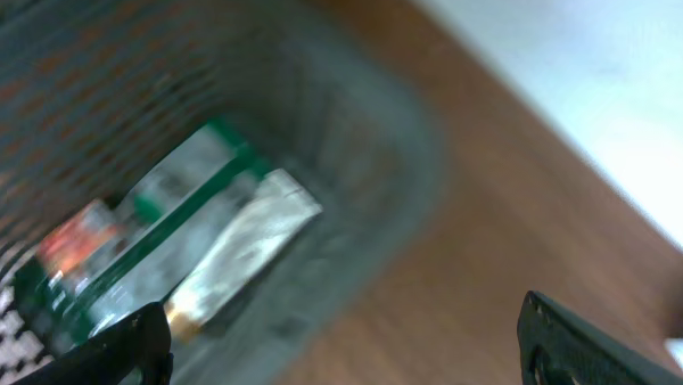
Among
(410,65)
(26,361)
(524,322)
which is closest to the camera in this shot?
(524,322)

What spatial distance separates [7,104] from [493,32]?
0.595m

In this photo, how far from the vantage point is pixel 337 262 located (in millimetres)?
485

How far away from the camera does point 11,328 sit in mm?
393

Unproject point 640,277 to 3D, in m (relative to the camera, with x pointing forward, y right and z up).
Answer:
(0.539, 0.434, -0.123)

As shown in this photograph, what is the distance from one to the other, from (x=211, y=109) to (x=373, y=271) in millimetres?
301

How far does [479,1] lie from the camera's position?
54.9 centimetres

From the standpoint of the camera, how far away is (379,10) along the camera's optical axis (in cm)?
60.8

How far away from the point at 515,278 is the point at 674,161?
0.249 meters

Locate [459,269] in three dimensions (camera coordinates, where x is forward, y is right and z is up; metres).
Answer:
(0.514, 0.163, -0.106)

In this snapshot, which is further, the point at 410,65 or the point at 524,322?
the point at 410,65

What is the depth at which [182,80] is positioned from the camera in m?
0.408

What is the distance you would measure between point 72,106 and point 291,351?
0.356 m

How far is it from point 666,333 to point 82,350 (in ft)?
2.297

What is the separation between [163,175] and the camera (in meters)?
0.452

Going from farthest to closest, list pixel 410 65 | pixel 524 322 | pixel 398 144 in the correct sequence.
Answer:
pixel 410 65 → pixel 398 144 → pixel 524 322

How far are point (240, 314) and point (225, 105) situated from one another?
0.870ft

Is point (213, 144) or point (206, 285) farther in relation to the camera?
point (213, 144)

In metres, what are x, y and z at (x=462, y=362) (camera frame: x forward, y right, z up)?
(0.484, 0.158, -0.223)

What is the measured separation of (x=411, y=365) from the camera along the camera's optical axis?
0.476 meters

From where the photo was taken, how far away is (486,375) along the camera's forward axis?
0.483 m

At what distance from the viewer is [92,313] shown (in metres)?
0.413

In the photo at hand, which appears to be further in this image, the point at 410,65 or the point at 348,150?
the point at 410,65
